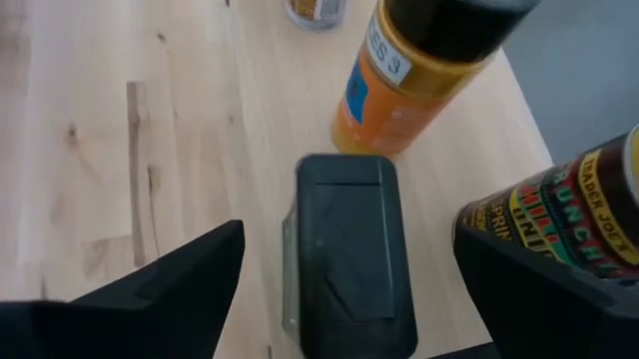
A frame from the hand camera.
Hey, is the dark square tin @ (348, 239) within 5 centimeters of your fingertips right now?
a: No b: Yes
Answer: b
